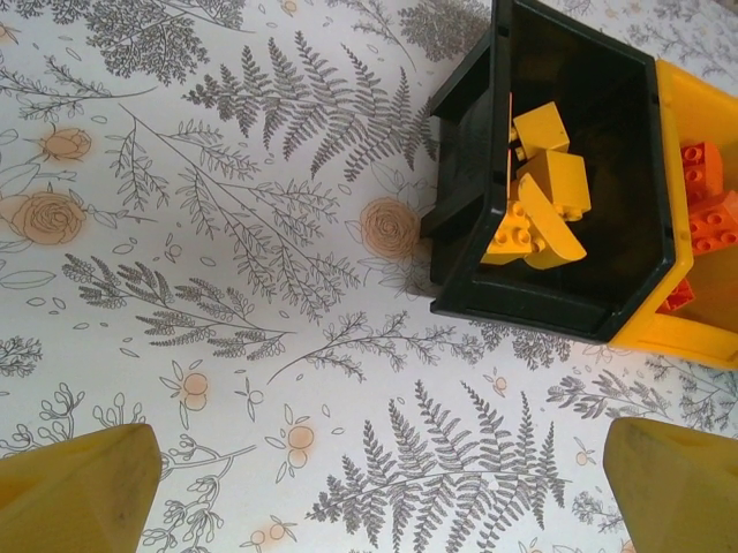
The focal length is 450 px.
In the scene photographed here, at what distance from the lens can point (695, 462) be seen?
70 mm

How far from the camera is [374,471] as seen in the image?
234 mm

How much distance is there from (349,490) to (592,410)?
171 mm

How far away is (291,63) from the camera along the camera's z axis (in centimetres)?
27.8

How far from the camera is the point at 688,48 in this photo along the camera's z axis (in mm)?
449

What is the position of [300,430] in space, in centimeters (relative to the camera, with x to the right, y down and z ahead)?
(-3.7, 7.7, 22.6)

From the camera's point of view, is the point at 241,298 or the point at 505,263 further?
the point at 505,263

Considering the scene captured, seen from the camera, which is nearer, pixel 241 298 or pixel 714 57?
pixel 241 298

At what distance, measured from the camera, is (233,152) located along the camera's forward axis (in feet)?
0.821

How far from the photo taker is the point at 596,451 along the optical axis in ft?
0.944

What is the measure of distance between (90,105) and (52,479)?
8.77 inches

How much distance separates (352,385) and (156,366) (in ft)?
0.320

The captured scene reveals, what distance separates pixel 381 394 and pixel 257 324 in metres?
0.077

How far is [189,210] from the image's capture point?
234mm

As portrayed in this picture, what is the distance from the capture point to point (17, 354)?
193 mm

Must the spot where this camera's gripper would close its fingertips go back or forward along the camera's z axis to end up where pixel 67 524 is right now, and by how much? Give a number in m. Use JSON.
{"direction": "back", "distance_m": 0.026}

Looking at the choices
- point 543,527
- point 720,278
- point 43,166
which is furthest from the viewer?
point 720,278

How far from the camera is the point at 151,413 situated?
0.673 ft

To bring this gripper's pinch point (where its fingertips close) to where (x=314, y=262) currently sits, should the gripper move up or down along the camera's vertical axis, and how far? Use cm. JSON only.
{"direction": "up", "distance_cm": 4.3}

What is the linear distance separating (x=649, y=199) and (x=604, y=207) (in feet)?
0.107

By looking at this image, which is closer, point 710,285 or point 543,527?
point 543,527

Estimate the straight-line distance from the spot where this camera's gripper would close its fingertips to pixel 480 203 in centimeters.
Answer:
15.2

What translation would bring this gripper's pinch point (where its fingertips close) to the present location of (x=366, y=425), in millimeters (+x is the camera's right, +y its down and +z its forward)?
(-5, 45, 145)

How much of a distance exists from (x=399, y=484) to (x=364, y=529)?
28mm

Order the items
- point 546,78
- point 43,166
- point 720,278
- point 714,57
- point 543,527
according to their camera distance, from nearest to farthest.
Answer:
1. point 43,166
2. point 543,527
3. point 546,78
4. point 720,278
5. point 714,57

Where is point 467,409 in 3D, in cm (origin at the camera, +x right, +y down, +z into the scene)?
(5.5, 7.8, 26.3)

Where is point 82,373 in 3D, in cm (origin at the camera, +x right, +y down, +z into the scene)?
(-13.0, 4.3, 19.9)
